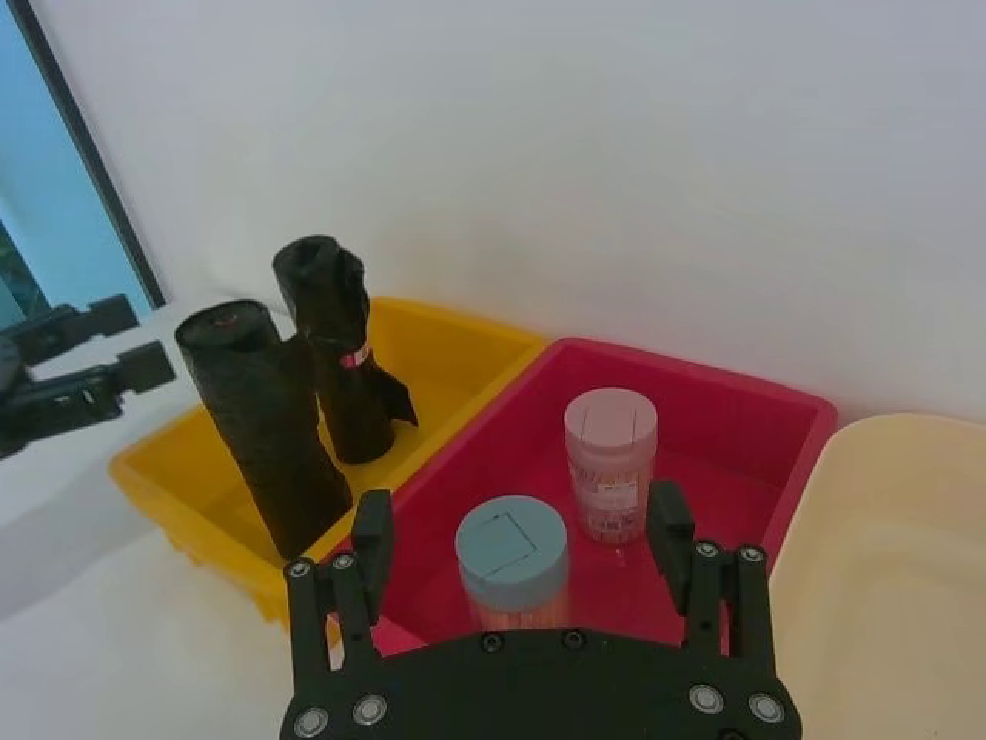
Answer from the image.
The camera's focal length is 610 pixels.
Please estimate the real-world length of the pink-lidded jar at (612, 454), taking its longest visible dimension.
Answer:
I make the pink-lidded jar at (612, 454) about 0.090 meters.
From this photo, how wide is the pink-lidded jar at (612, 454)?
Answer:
I'd estimate 0.045 meters.
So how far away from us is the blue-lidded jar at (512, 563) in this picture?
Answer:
Depth: 0.252 meters.
